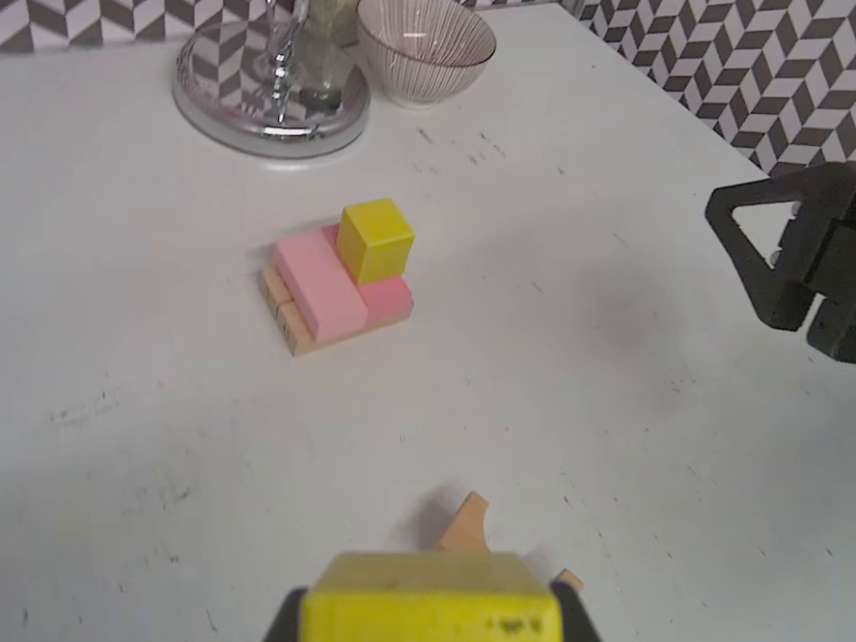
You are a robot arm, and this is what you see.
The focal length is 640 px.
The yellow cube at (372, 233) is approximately 0.042 metres in width.
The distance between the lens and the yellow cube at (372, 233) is 0.345 metres.
